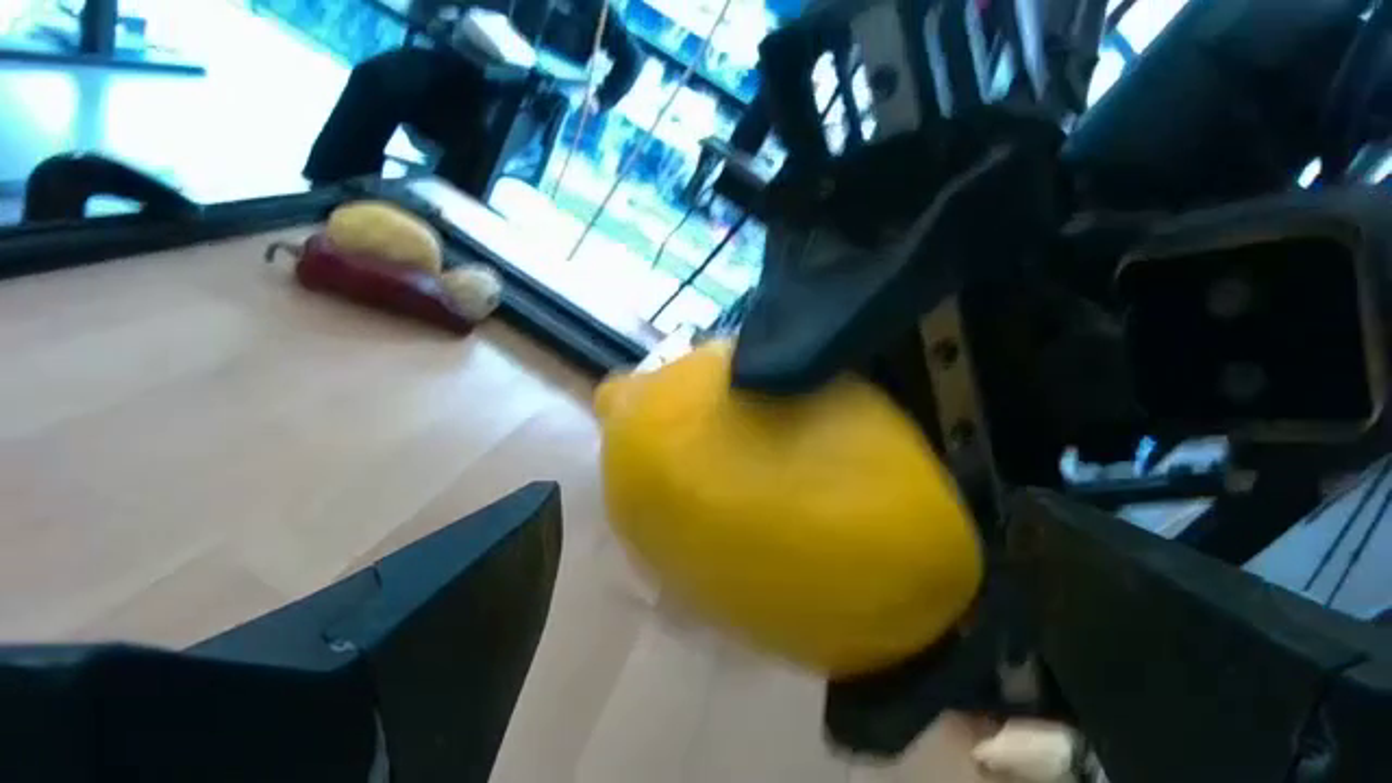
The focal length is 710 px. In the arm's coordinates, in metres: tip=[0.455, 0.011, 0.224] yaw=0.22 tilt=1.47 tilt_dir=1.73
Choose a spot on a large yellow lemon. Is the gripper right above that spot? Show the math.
Large yellow lemon: at (790, 518)
Spot straight below the gripper: (767, 520)
Gap right in the image ~ 0.000 m
Gap up in the image ~ -0.005 m
Image right, in the arm's axes = (cos(yaw), sin(yaw)) = (cos(0.22), sin(0.22)) = (0.976, 0.218)
Image up, in the arm's axes = (-sin(yaw), cos(yaw)) = (-0.218, 0.976)
Move = gap right * image right + gap up * image up = 0.000 * (0.976, 0.218) + (-0.005) * (-0.218, 0.976) = (0.001, -0.005) m
Goal = tip + move = (0.455, 0.011) + (0.001, -0.005) = (0.456, 0.006) m
Length of the move = sqrt(0.001**2 + (-0.005)**2) = 0.005 m
Lined up (within 0.02 m)? 0.005 < 0.02, so yes
